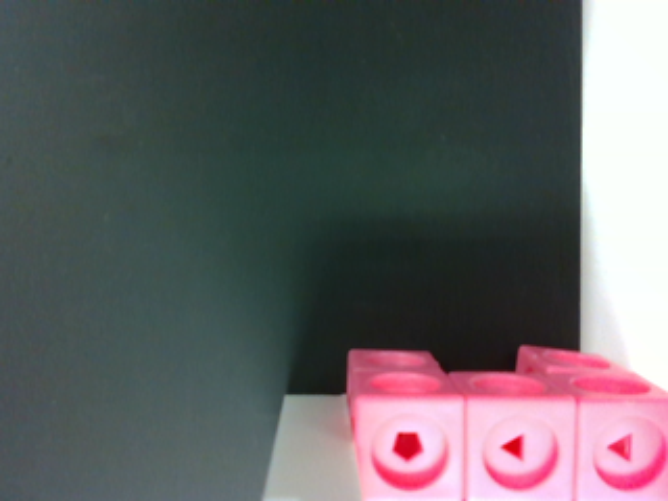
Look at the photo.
**Question:** Depth estimate for the spot at pixel [395, 403], please. Answer in mm. No need to be exact.
**Answer:** 114 mm.

**Question:** Depth estimate for the spot at pixel [506, 454], please. Answer in mm. No need to be exact.
**Answer:** 116 mm.

**Question:** Depth estimate for the spot at pixel [466, 483], please. Answer in mm. No need to be exact.
**Answer:** 115 mm.

**Question:** Depth estimate for the spot at pixel [512, 211], please. Answer in mm. No need to be exact.
**Answer:** 152 mm.

